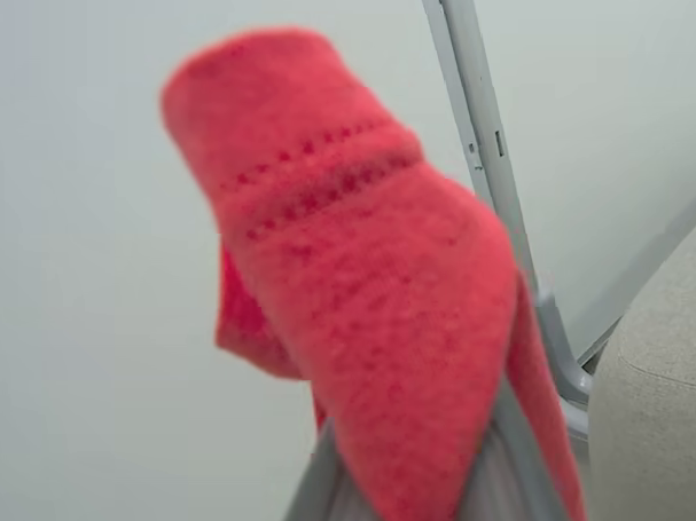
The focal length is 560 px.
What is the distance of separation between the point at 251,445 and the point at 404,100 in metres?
0.416

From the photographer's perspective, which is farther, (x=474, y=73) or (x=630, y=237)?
(x=630, y=237)

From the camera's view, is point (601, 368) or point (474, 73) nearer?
point (601, 368)

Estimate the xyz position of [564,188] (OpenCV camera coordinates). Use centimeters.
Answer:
(34.4, -11.5, 85.0)

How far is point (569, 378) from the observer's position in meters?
0.856

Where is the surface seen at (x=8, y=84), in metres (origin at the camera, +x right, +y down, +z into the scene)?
(-0.245, -0.128, 0.424)

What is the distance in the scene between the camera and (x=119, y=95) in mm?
470

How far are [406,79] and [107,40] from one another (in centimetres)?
32.4

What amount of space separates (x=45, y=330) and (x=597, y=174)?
815mm

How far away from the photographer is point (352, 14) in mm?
593

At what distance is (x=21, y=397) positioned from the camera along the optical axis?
1.490 feet

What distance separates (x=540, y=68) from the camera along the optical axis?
2.578 feet

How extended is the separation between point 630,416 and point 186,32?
522 mm

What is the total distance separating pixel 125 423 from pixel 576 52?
788 mm

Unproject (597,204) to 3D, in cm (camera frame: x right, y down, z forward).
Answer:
(42.6, -9.7, 90.8)

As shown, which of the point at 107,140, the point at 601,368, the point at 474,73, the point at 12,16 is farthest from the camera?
the point at 474,73

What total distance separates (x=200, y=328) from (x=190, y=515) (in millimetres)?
183

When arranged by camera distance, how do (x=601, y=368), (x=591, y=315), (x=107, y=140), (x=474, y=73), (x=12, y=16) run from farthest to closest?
1. (x=591, y=315)
2. (x=474, y=73)
3. (x=601, y=368)
4. (x=107, y=140)
5. (x=12, y=16)

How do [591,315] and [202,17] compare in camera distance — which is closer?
[202,17]

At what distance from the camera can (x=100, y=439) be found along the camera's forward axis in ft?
1.612

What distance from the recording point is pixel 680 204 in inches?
42.57

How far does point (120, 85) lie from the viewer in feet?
1.540

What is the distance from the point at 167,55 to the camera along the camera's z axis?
0.488 metres
